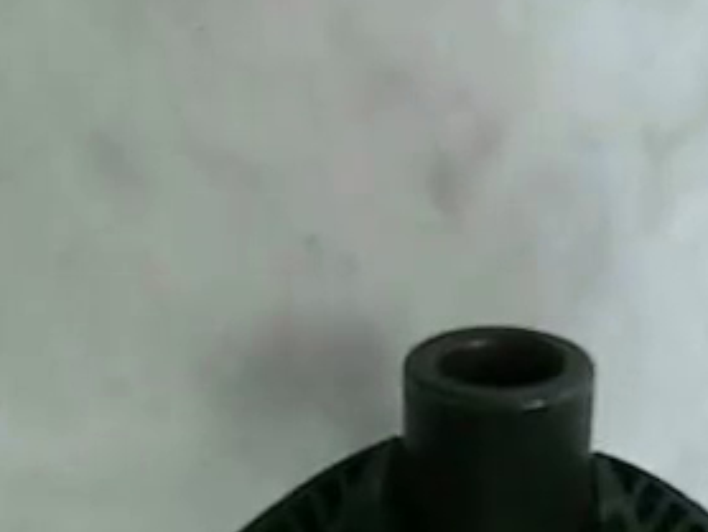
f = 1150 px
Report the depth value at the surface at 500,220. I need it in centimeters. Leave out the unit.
14
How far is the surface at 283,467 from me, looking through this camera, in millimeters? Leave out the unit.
144
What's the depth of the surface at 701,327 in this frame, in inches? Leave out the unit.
6
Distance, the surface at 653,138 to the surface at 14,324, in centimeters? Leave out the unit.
8
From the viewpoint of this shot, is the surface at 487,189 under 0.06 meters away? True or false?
False
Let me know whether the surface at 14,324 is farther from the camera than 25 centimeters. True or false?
False
